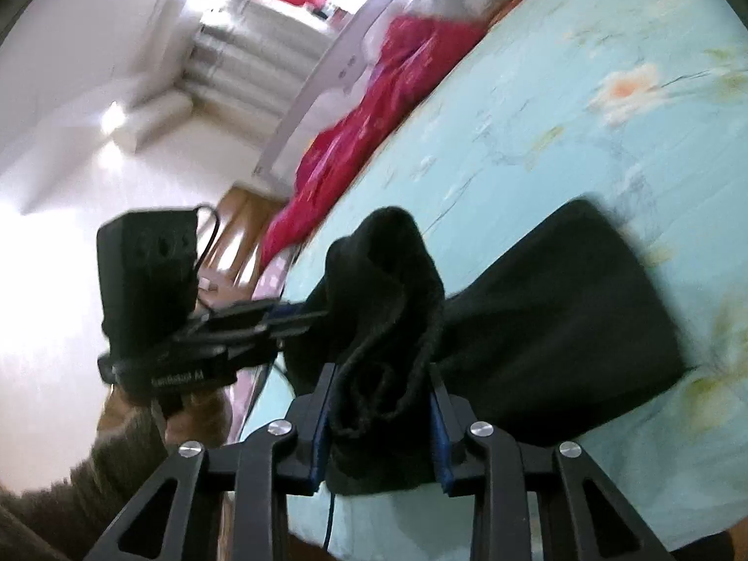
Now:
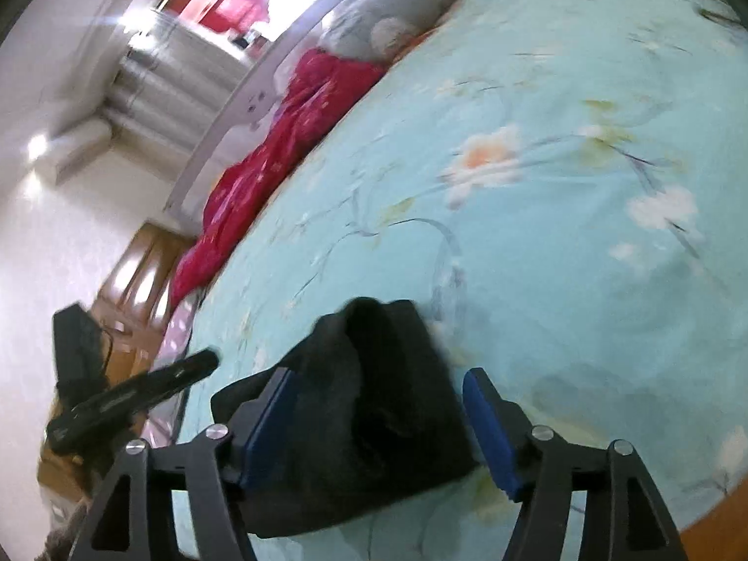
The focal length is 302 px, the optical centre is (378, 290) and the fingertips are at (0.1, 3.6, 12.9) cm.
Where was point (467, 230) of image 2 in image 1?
[636, 145]
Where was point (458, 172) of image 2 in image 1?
[606, 102]
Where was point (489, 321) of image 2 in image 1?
[683, 218]
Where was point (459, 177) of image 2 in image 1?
[609, 105]
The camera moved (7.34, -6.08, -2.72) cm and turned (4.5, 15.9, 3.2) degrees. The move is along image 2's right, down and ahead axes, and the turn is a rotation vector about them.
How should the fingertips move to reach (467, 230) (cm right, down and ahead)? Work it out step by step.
In image 1: (636, 145)
Lens distortion: too large to triangulate
Depth by eye ~ 23.9 cm
Right of the camera ~ 7.3 cm
Down from the camera ~ -5.0 cm
Offset = (right, down, depth) - fingertips = (7.3, -5.0, 23.9) - (0.1, 3.6, 12.9) = (7.2, -8.6, 11.0) cm
Between the fingers? no
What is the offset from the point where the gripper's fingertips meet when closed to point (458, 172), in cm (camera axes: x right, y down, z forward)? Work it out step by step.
In image 1: (606, 102)
Lens distortion: too large to triangulate
Depth by eye ~ 28.3 cm
Right of the camera ~ 8.2 cm
Down from the camera ~ -12.1 cm
Offset = (right, down, depth) - fingertips = (8.2, -12.1, 28.3) - (0.1, 3.6, 12.9) = (8.1, -15.7, 15.4) cm
Between the fingers? no
